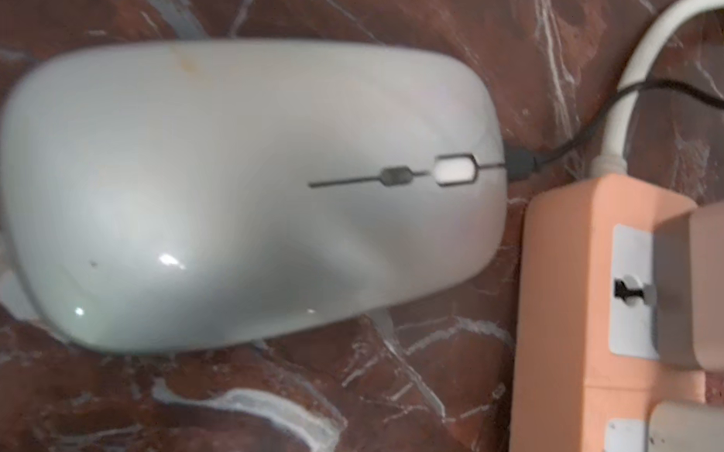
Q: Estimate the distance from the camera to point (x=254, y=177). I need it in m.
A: It's about 0.107 m away.
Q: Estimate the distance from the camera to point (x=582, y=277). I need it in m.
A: It's about 0.131 m away.
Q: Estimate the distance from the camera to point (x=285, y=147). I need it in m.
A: It's about 0.110 m away.
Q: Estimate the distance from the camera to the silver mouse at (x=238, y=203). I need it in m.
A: It's about 0.106 m away.
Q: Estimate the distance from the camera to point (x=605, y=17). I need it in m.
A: It's about 0.175 m away.
